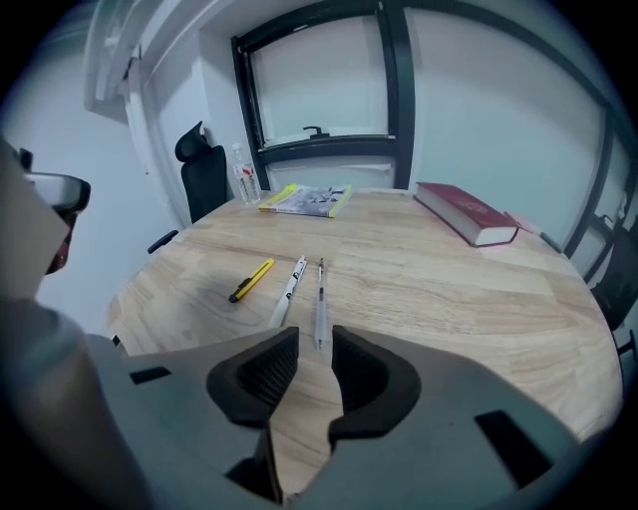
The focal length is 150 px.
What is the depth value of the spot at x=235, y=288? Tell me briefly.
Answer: It's 22.6 centimetres away.
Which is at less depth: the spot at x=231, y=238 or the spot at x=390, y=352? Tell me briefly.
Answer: It looks like the spot at x=390, y=352 is nearer.
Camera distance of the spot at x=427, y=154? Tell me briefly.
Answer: 61.2 centimetres.
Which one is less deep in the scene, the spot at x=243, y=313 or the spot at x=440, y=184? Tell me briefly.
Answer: The spot at x=243, y=313 is nearer the lens.
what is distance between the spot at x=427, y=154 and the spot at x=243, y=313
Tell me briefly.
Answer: The distance is about 101.4 centimetres.
